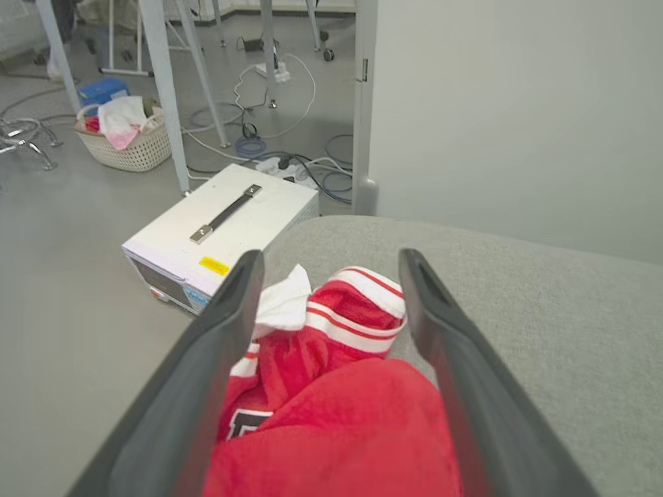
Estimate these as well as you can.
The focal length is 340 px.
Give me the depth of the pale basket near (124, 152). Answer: Roughly 41.1 in.
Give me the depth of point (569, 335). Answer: Roughly 11.0 in.
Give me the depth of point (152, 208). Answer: Roughly 39.2 in.
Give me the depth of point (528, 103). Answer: Roughly 18.1 in.
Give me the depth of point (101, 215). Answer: Roughly 38.7 in.
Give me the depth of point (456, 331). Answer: Roughly 2.9 in.
